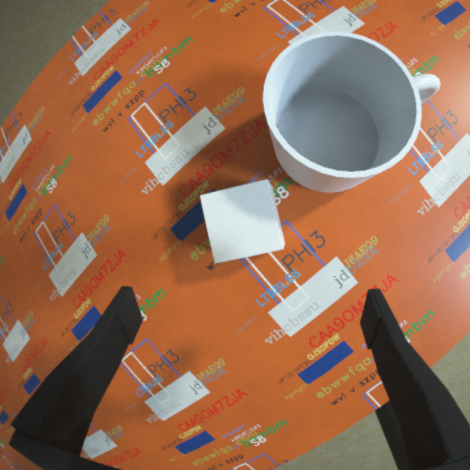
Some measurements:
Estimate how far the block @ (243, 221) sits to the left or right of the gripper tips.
left by 0.3 inches

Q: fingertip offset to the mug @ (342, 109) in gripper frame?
right by 2.6 inches, up by 2.5 inches, forward by 5.9 inches

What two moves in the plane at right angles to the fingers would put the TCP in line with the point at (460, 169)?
right by 6.8 inches, up by 1.0 inches

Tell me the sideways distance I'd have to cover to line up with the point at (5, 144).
left by 12.4 inches

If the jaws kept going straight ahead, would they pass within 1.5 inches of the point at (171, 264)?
no

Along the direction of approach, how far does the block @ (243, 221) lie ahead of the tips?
~3.1 inches

